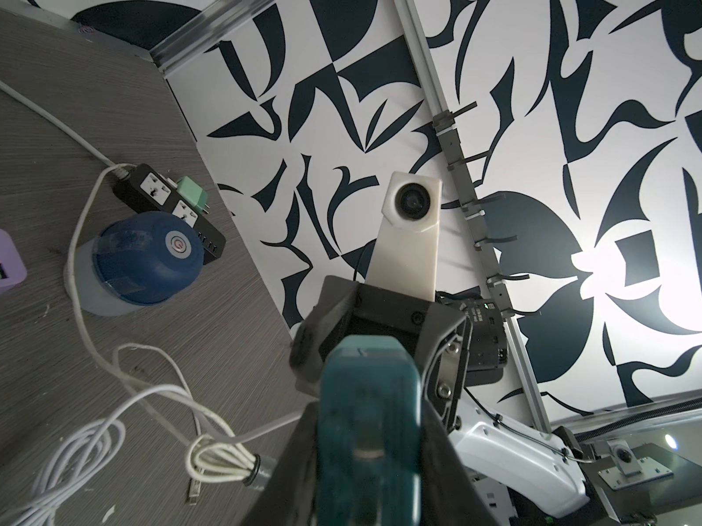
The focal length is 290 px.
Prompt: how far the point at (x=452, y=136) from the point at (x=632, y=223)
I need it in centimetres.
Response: roughly 37.3 cm

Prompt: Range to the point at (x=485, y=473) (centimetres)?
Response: roughly 30.2 cm

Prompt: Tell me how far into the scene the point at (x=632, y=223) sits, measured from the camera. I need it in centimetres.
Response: roughly 52.5 cm

